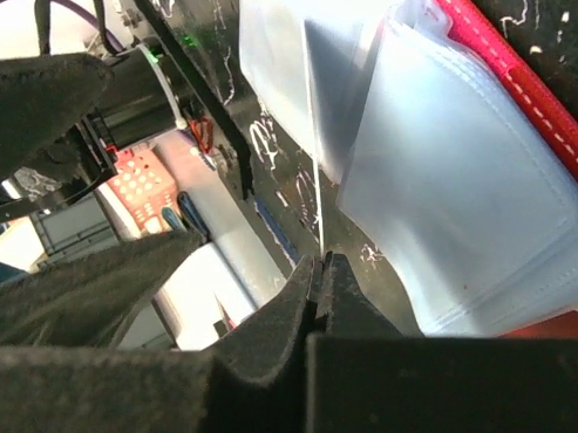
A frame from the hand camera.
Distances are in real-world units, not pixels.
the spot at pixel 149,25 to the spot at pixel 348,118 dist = 275 millimetres
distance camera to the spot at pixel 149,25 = 371 millimetres
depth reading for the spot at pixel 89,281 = 118 millimetres
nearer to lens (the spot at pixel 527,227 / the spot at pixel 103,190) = the spot at pixel 527,227
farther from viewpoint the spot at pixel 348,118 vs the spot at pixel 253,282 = the spot at pixel 253,282
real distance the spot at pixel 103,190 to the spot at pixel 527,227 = 743 millimetres
